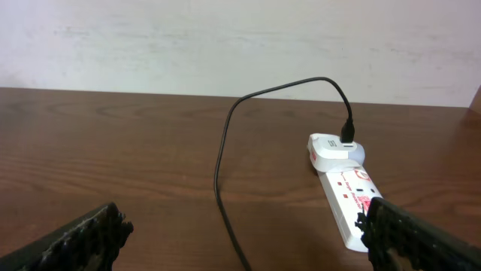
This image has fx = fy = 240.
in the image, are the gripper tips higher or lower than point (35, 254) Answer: higher
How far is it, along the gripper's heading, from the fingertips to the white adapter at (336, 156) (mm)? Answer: roughly 215 millimetres
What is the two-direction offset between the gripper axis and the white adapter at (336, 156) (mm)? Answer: right by 131 millimetres / down by 93 millimetres
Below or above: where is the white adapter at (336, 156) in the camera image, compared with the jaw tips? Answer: above
